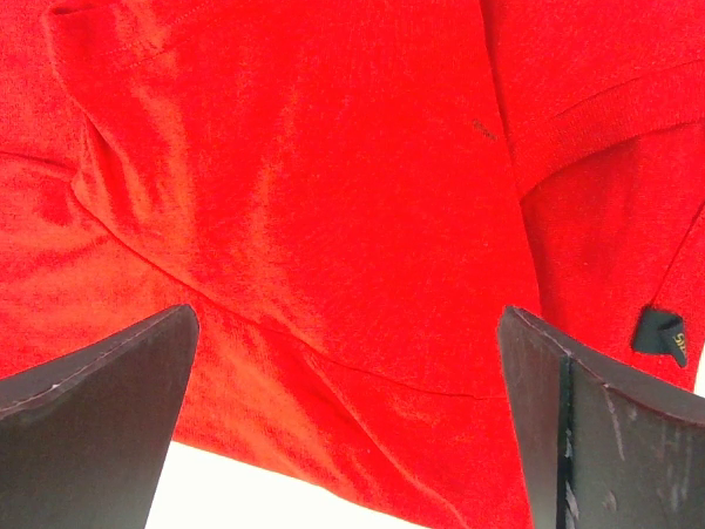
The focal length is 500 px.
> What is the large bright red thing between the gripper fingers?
A piece of cloth, likely a garment
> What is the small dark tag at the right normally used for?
It shows information about the item it is sewn to, such as its size.
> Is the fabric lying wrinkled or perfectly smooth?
Wrinkled
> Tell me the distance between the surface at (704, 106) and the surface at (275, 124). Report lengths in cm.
13.8 cm
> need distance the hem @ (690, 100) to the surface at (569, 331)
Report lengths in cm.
8.2 cm
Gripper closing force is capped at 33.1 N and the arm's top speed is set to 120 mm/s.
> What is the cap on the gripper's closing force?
33.1 N
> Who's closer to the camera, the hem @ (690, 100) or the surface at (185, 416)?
The hem @ (690, 100)
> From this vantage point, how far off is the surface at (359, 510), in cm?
22.8 cm
